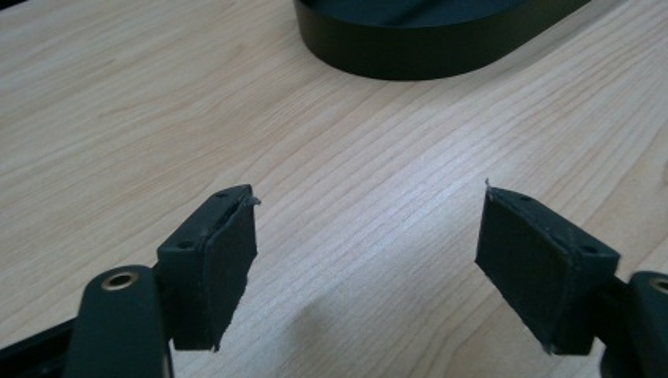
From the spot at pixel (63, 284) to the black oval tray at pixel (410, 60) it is 18.6 cm.
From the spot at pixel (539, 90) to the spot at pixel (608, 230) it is 7.9 cm.
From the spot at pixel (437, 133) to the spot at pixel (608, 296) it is 10.9 cm.
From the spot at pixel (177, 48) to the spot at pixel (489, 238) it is 23.3 cm.
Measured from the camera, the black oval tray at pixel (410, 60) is 17.6 cm away.
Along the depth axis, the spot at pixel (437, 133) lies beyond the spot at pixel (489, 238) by 7.1 cm.
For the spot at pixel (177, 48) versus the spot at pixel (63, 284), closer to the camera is the spot at pixel (63, 284).
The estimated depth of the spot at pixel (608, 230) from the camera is 12.5 cm.
